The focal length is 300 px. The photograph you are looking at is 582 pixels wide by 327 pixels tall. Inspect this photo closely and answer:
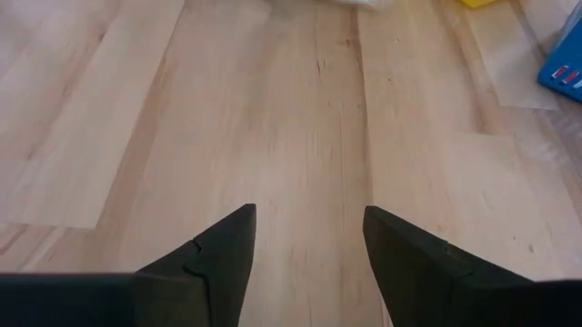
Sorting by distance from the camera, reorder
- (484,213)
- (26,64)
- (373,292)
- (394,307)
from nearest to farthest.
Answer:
1. (394,307)
2. (373,292)
3. (484,213)
4. (26,64)

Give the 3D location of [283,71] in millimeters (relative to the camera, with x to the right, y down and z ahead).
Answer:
(-4, -62, 198)

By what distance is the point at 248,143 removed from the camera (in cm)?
16.9

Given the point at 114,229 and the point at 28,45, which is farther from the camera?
the point at 28,45

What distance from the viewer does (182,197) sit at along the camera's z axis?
151 millimetres

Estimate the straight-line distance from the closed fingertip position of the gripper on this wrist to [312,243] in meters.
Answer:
0.040

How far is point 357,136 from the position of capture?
17.6 cm

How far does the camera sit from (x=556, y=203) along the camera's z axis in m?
0.161

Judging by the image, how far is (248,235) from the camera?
0.090 meters

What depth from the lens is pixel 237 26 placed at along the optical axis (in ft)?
0.714

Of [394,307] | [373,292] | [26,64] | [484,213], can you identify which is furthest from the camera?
[26,64]

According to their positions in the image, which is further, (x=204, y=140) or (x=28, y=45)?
(x=28, y=45)

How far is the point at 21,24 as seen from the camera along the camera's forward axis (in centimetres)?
20.6

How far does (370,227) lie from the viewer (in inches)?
3.97

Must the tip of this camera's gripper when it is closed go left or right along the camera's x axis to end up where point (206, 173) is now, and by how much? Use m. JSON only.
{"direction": "left", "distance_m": 0.054}

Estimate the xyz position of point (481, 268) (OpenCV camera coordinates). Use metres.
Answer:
(0.041, 0.022, 0.062)

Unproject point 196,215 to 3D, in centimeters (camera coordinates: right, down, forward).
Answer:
(-4.6, 2.6, 14.7)

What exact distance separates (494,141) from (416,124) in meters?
0.049

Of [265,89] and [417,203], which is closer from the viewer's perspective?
[417,203]

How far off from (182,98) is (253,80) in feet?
0.151

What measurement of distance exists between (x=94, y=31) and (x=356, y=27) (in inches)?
7.48

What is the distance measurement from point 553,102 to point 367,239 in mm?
192

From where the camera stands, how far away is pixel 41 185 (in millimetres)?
149

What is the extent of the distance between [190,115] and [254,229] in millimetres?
103

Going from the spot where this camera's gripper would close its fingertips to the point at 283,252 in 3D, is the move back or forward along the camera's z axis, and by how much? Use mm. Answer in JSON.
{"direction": "forward", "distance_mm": 31}

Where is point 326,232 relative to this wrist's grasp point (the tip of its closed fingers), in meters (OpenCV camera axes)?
(0.008, 0.015, 0.037)
